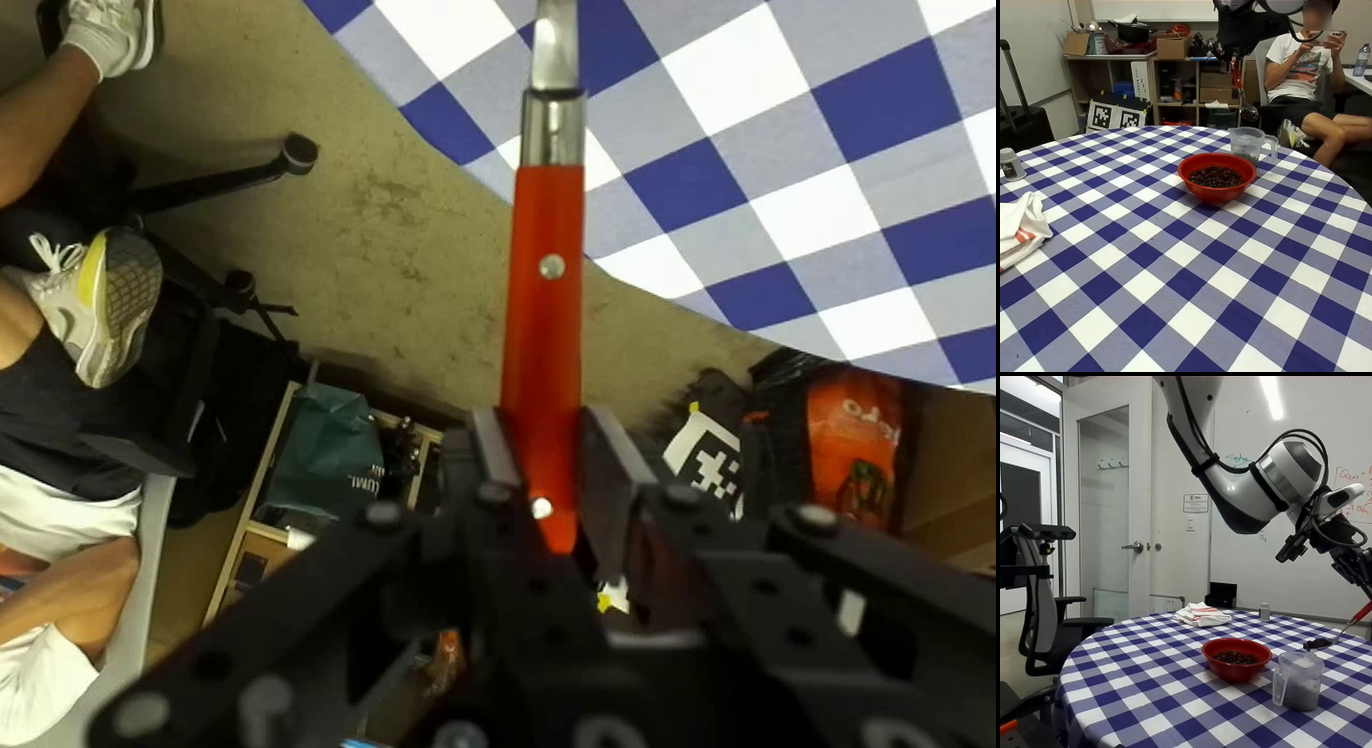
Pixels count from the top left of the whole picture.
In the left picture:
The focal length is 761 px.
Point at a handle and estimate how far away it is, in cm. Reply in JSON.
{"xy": [544, 301], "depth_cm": 15.5}
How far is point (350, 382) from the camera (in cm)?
189.7
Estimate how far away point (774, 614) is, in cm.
9.3
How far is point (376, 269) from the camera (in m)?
1.54
